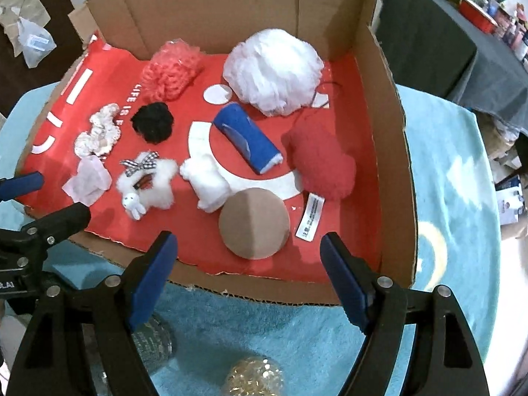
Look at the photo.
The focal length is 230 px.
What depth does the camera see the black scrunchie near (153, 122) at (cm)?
approx. 19.8 centimetres

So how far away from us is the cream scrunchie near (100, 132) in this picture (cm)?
approx. 21.9 centimetres

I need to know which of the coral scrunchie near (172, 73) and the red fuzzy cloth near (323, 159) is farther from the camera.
the coral scrunchie

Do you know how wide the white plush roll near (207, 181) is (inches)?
approx. 1.0 inches

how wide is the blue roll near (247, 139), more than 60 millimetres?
no

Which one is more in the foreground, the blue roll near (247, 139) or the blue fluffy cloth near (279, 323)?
the blue fluffy cloth

